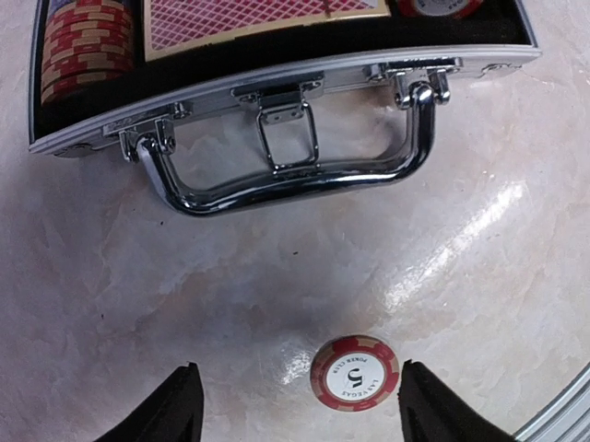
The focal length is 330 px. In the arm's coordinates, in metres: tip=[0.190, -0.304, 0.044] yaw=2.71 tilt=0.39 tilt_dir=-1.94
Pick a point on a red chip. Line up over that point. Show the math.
Red chip: at (355, 368)
Where the gripper would land: (301, 335)
Offset right in the image ~ 0.023 m
Offset up in the image ~ -0.017 m
Image right, in the arm's axes = (cos(yaw), sin(yaw)) = (cos(2.71), sin(2.71)) = (-0.908, 0.418)
Image up, in the arm's axes = (-sin(yaw), cos(yaw)) = (-0.418, -0.908)
Move = offset right * image right + offset up * image up = 0.023 * (-0.908, 0.418) + (-0.017) * (-0.418, -0.908) = (-0.014, 0.025) m
Target = tip + move = (0.190, -0.304) + (-0.014, 0.025) = (0.176, -0.279) m
Distance to move = sqrt((-0.014)**2 + 0.025**2) = 0.029 m
Already lined up (within 0.02 m)? 0.029 >= 0.02, so no
